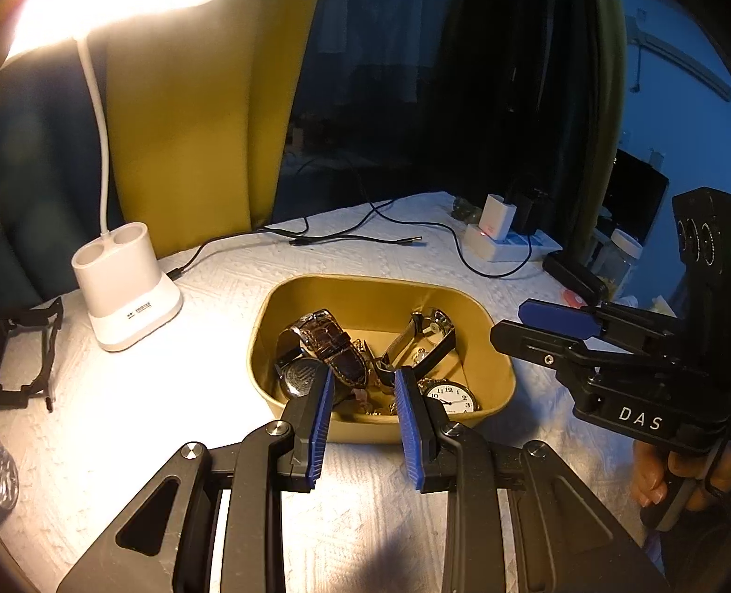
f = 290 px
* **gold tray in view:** Y
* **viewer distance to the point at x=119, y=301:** 20.3 cm
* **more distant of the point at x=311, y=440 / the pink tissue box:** not in frame
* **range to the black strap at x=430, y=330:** 23.1 cm
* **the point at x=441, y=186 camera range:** 64.9 cm
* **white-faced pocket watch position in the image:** x=453, y=398
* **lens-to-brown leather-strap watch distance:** 15.3 cm
